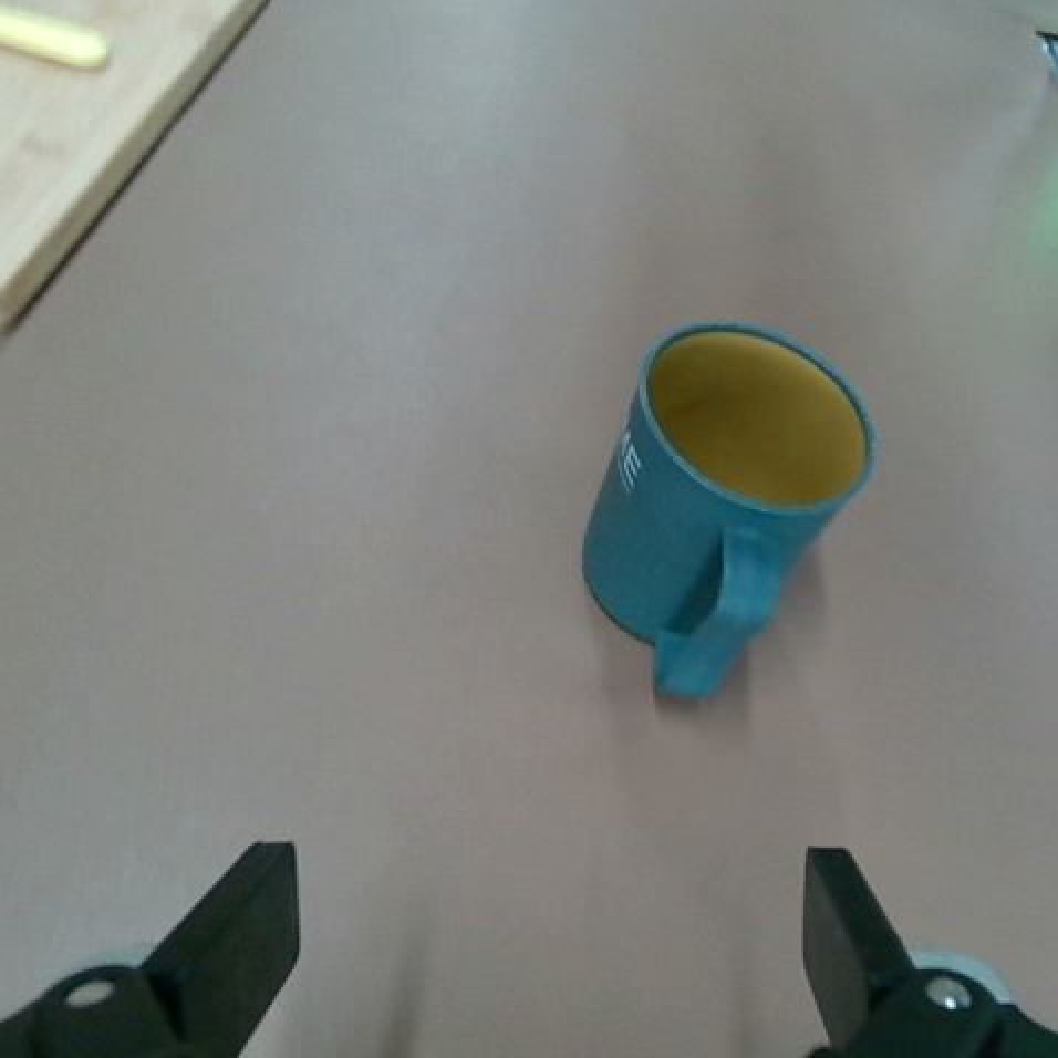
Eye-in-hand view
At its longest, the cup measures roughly 0.117 meters.
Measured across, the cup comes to 0.067 meters.
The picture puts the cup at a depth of 0.318 meters.
